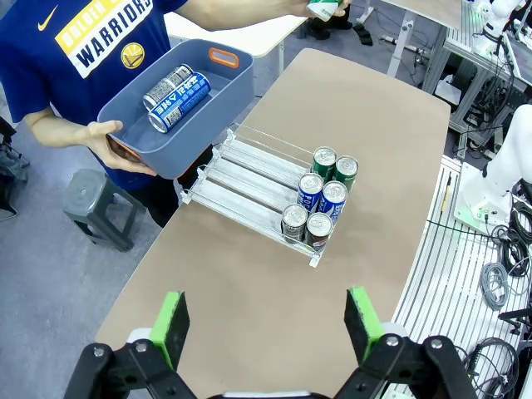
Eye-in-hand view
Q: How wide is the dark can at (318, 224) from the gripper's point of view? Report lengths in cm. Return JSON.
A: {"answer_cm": 5.0}
